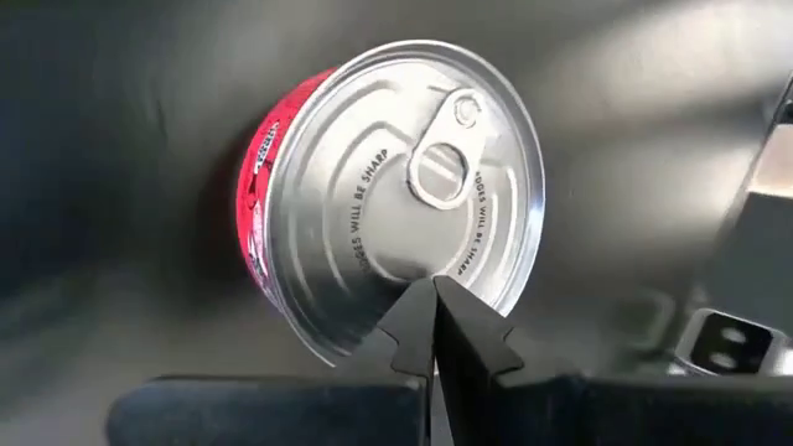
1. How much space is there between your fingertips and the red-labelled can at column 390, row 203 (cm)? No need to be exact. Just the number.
3
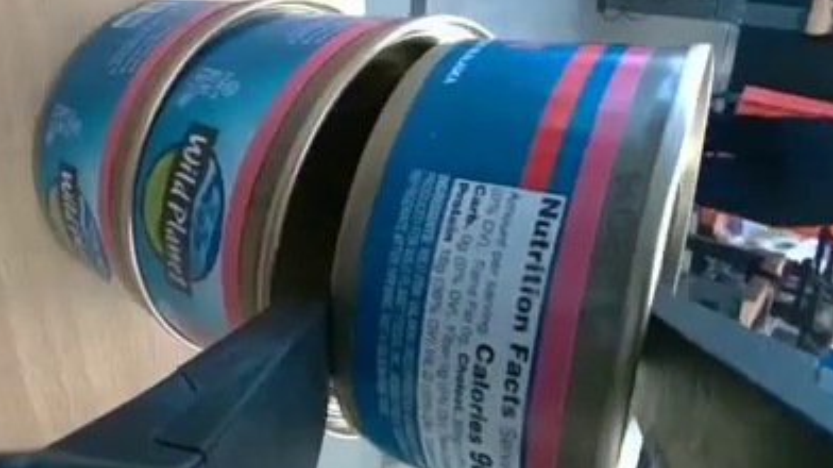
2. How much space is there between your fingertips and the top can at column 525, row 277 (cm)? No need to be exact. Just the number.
2
